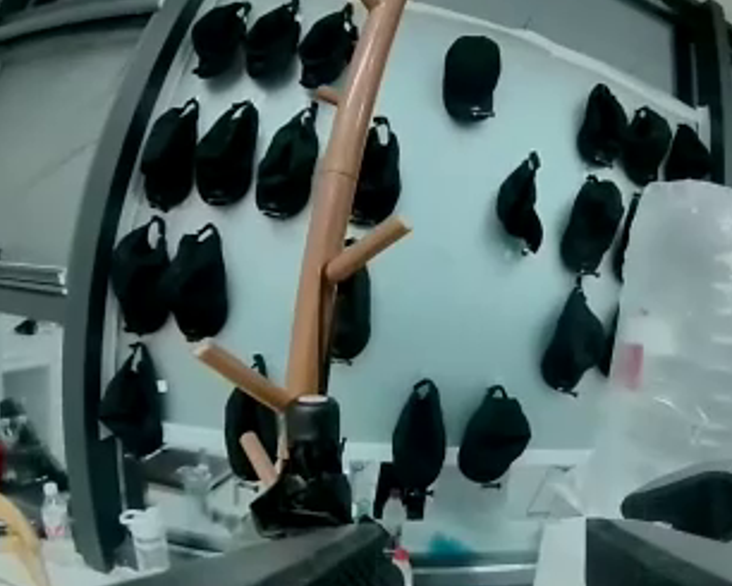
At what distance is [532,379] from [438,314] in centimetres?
30.0

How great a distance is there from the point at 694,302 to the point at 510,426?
58.5 centimetres

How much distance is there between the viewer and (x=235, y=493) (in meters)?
0.999

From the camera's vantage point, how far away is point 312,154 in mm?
865

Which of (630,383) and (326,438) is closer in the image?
(326,438)

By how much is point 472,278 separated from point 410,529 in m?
0.732

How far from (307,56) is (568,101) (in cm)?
71.5

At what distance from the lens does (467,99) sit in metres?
0.871

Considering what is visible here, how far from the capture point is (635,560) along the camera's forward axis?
0.045 metres

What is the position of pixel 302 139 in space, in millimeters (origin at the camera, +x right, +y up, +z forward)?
(-157, 354, 862)

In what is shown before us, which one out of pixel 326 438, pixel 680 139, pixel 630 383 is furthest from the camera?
pixel 680 139

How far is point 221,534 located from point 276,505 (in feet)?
3.277

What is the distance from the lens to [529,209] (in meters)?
0.792

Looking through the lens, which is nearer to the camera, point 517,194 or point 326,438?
point 326,438

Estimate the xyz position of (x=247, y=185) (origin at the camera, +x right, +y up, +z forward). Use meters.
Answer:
(-0.292, 0.260, 0.915)

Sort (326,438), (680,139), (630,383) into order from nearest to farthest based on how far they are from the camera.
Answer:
(326,438) < (630,383) < (680,139)

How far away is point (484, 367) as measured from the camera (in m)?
0.850

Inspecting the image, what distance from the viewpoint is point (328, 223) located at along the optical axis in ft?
1.039

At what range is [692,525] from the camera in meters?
0.163

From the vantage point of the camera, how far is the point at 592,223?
79.8 cm

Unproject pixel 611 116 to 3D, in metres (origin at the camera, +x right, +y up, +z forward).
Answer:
(0.651, 0.541, 0.835)

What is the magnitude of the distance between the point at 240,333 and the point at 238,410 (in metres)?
0.181

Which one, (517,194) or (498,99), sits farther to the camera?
(498,99)
